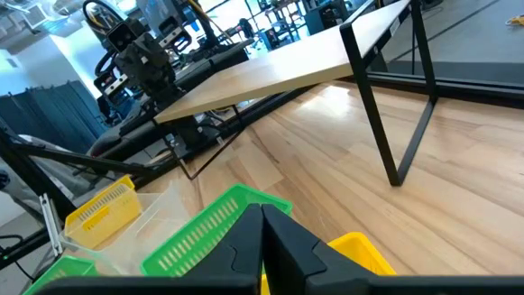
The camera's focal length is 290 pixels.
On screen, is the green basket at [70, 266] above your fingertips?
No.
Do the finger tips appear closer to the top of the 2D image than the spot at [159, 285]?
Yes.
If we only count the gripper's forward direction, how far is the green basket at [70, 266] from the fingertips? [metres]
0.263 m more.
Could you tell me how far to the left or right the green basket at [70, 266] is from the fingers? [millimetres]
Best guess: 262 mm left.
